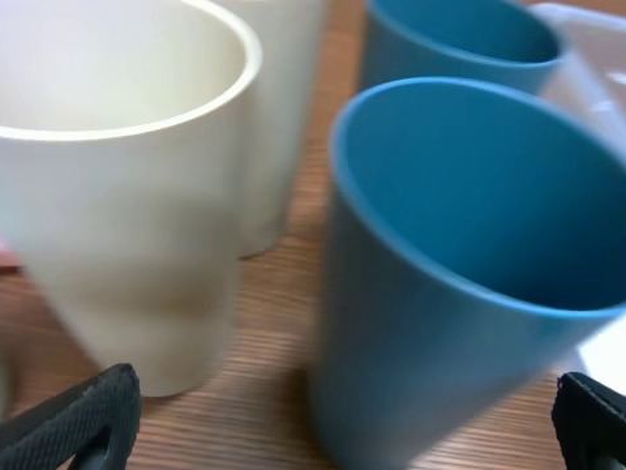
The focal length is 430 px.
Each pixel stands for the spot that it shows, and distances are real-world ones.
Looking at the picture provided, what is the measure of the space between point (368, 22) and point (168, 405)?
0.666 feet

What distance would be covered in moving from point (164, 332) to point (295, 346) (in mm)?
98

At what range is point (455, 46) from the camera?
224 mm

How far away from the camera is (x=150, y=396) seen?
0.720 ft

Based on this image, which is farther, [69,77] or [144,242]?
[69,77]

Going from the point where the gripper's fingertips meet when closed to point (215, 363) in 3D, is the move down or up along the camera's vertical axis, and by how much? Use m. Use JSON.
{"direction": "down", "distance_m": 0.033}

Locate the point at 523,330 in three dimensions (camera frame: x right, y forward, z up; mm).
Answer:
(42, 80, -19)

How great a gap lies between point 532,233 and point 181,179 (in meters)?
0.12

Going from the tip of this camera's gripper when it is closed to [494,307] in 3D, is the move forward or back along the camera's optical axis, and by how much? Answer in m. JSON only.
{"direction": "back", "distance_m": 0.019}

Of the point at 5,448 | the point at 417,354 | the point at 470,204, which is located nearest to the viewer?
the point at 5,448

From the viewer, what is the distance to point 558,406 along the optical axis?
3.52 inches

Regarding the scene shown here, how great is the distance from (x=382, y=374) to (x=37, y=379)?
0.19m

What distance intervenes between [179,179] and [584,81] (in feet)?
0.78

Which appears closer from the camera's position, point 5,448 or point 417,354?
point 5,448

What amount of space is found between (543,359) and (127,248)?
110mm

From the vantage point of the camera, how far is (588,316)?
77 millimetres

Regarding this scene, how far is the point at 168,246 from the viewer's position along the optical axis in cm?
12.7

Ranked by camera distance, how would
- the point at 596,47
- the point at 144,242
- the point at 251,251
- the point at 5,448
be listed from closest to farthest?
the point at 5,448 < the point at 144,242 < the point at 251,251 < the point at 596,47

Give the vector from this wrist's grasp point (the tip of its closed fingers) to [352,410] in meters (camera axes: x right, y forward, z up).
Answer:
(0.007, 0.055, -0.028)

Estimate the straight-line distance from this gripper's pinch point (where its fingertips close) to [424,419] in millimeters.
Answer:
50

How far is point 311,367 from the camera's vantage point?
0.24 metres

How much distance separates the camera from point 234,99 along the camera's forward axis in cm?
11.1

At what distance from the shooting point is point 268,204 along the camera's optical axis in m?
0.26

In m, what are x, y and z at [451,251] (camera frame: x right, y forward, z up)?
(0.060, 0.178, -0.007)

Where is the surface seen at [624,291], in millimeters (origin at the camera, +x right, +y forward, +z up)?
(83, 106, -15)

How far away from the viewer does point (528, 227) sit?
0.15 m
